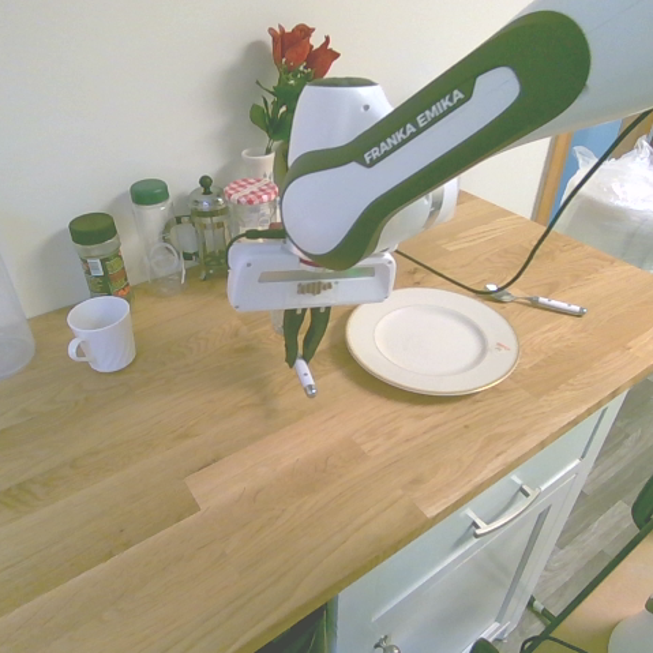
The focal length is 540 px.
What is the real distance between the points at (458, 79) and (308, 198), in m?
0.14
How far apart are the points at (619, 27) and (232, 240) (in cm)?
38.4
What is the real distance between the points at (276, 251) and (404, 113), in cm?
25.4
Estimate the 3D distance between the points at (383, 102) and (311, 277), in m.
0.20
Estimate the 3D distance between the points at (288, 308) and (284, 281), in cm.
4.5
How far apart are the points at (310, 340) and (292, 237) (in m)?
0.25
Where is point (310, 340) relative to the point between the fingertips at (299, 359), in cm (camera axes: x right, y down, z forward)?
1.4, -2.6, -2.9
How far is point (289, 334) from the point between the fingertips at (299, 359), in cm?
5.6
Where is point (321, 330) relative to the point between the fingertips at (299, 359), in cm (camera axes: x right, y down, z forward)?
2.8, -3.8, -3.4
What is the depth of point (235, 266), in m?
0.58
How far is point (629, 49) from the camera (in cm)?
29.8
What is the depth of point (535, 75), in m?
0.31
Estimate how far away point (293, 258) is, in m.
0.59
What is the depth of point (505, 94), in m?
0.32
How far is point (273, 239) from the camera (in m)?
0.58
